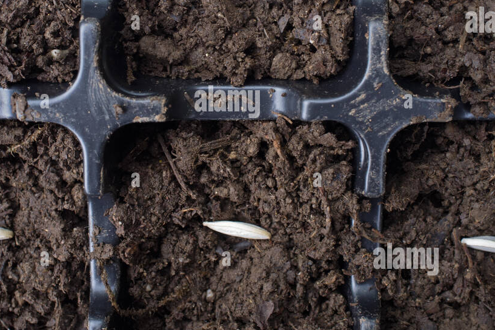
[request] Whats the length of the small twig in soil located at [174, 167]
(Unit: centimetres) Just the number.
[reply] 1.1
